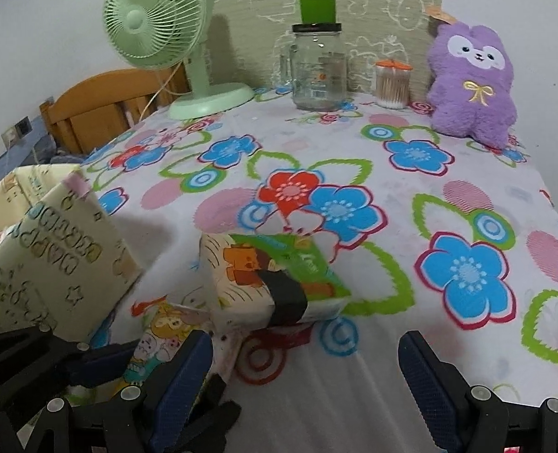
From where this photo was taken, how far away is the purple plush rabbit at [471, 84]? Tell me briefly.
Answer: Around 28.8 centimeters.
How far away from the viewer does the surface at [108, 407] sit? Answer in a sentence.
Answer: The surface at [108, 407] sits about 6.1 centimeters away.
How far back from the lens is the surface at [349, 304]? Tell me briefly.
Answer: 16.3 centimeters or so.
Please tell me the depth of the surface at [362, 146] as seen from the camera. Tell me briefly.
Answer: 31.5 centimeters, roughly.
I want to know how far the purple plush rabbit at [471, 84] is from the surface at [349, 304]. Answer in a sentence.
Answer: I'd say 34.8 centimeters.
What is the depth value of the surface at [364, 147]? Tell me briefly.
Answer: 31.0 centimeters or so.
How far away from the viewer does the surface at [381, 42] sit? Answer in a sentence.
Answer: It's 41.5 centimeters away.
How far off is the surface at [437, 194] from whoever took this picture? Answer in a sentence.
Answer: It's roughly 23.4 centimeters from the lens.
